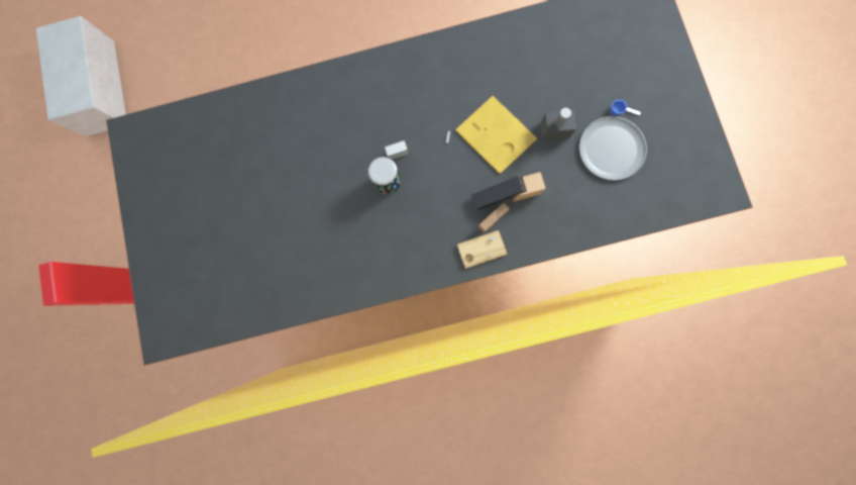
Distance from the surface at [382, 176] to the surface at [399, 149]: 0.127 m
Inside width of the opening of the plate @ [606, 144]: 0.178 m
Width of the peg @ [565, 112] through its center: 0.025 m
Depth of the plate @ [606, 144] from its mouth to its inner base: 0.011 m
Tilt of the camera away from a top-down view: 8°
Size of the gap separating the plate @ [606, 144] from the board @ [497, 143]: 0.119 m
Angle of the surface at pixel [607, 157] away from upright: 90°
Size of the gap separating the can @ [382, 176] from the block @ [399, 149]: 0.028 m
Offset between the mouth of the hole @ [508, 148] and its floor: 0.007 m
